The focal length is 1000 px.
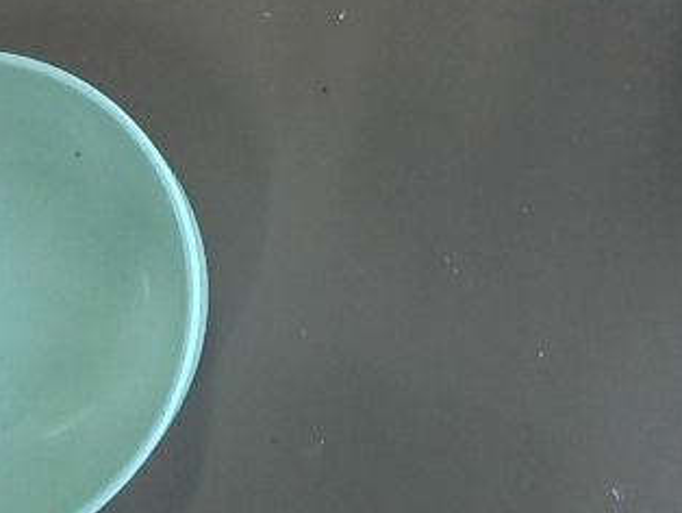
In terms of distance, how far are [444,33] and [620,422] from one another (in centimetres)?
13.1

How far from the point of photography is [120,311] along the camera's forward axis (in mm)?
325

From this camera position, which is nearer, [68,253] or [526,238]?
[526,238]

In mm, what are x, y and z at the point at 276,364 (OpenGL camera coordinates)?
(-19, -33, -319)

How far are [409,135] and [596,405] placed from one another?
10.0cm

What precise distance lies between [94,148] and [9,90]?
1.15 inches

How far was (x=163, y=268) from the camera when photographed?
318 millimetres

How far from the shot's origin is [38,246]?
331 mm

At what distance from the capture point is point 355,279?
314mm

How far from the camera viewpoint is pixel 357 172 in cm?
31.5

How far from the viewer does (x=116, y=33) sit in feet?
1.089

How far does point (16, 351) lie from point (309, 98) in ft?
0.393

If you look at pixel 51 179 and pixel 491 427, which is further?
pixel 51 179

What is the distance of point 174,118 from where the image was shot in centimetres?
32.8

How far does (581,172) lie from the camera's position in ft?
0.988

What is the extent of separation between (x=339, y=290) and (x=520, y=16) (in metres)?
0.102

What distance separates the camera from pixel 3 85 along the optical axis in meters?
0.287

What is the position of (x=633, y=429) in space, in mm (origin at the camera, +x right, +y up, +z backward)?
(87, -52, -296)

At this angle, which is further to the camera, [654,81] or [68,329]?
[68,329]

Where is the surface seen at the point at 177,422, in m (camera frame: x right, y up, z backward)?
(-0.050, -0.051, -0.326)

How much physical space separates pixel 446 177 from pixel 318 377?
0.073 meters
